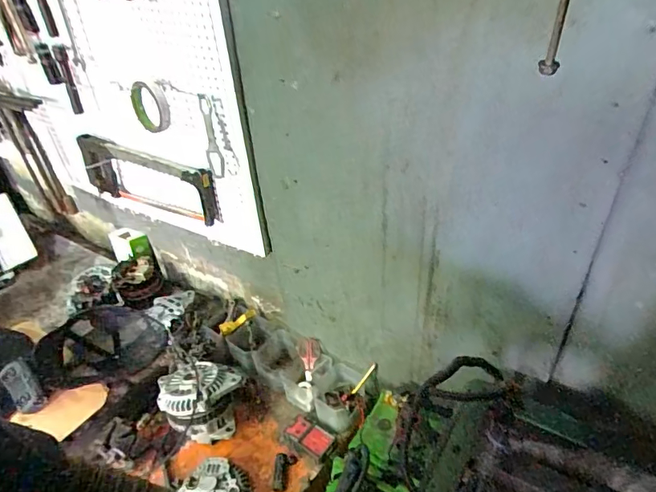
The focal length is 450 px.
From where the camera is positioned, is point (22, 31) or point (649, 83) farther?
point (22, 31)

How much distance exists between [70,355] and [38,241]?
65.0 centimetres

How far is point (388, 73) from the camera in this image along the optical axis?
0.61 m

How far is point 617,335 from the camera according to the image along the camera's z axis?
0.63 meters

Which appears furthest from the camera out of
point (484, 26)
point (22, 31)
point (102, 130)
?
point (102, 130)

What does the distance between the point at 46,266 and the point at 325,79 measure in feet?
3.92

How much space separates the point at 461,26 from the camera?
52.1 cm

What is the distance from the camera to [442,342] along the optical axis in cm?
84.4

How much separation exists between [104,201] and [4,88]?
1.122 ft

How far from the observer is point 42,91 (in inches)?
43.36

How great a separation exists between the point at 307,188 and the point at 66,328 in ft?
2.25

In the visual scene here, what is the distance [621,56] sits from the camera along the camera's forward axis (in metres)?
0.44

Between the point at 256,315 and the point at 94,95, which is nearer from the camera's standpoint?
the point at 94,95

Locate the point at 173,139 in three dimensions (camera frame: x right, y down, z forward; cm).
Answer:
(-31.1, -21.6, 94.5)

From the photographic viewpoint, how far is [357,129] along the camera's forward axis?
68.9 cm

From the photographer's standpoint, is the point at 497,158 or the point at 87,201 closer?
the point at 497,158

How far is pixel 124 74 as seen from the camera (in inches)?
34.47

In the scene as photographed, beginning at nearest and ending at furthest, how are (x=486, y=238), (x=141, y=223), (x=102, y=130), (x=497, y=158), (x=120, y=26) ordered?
(x=497, y=158) → (x=486, y=238) → (x=120, y=26) → (x=102, y=130) → (x=141, y=223)

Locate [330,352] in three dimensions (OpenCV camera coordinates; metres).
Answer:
(0.008, 0.244, 1.035)

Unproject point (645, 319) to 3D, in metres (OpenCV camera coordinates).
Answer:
(0.439, 0.102, 0.593)

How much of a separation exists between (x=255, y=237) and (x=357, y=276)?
25.4cm

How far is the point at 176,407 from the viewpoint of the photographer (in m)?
0.94

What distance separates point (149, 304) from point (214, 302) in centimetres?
17.0
